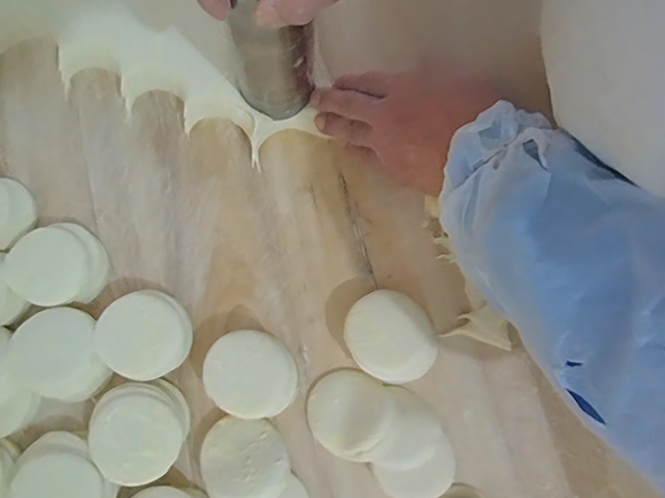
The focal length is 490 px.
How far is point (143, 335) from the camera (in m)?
0.346
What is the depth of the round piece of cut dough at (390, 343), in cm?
36.8
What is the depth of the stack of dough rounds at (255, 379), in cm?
35.9
